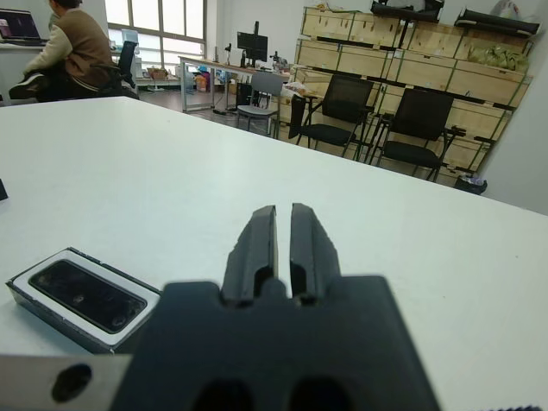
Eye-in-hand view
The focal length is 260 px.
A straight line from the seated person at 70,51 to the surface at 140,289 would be 254 centimetres long.
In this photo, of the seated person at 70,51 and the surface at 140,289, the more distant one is the seated person at 70,51.
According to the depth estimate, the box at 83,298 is 17 centimetres from the camera.
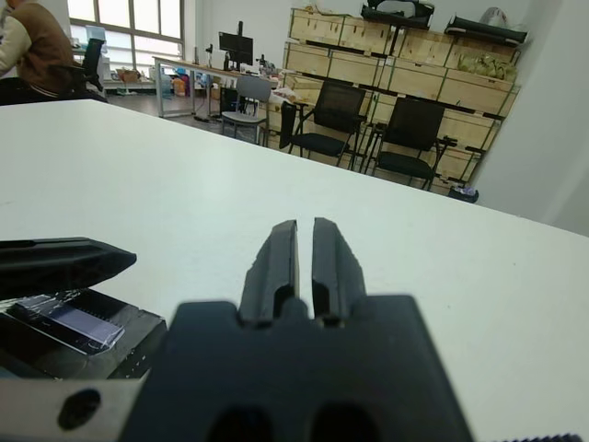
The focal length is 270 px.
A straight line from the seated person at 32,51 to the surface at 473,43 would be 347 centimetres long.
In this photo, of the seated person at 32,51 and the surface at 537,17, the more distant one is the surface at 537,17.
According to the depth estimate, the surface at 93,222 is 28 centimetres from the camera.
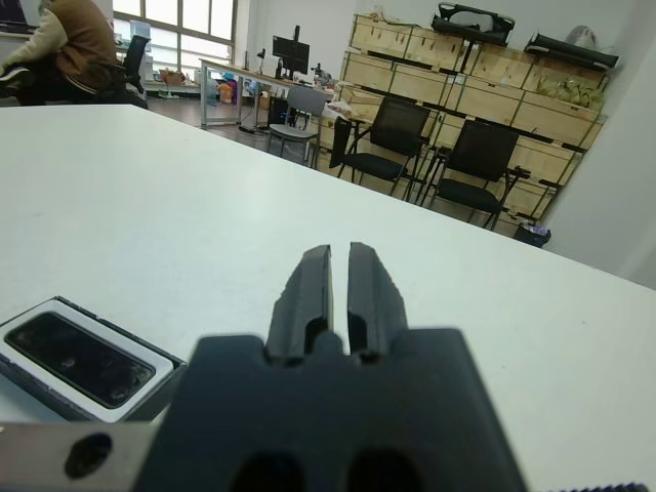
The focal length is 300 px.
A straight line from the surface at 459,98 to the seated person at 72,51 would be 282 centimetres long.
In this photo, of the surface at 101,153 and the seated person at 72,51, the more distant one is the seated person at 72,51.
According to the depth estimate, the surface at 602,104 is 241 centimetres from the camera.
